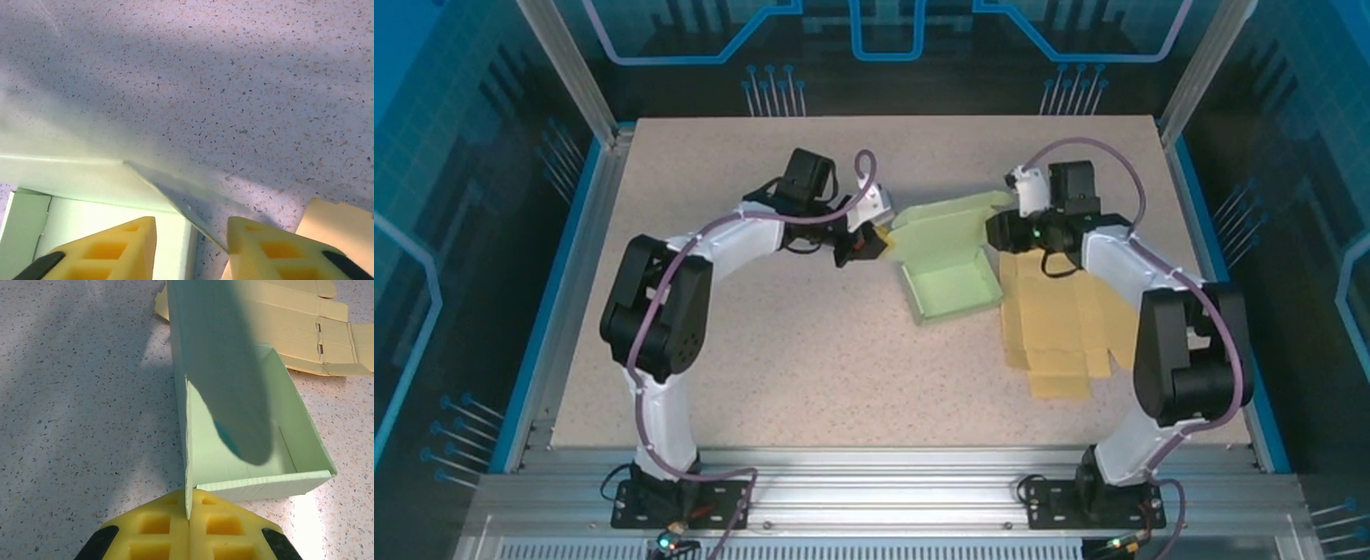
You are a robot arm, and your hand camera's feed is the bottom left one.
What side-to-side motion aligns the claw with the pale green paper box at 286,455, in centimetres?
8.9 cm to the right
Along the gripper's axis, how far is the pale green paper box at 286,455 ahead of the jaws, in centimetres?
10.6 cm
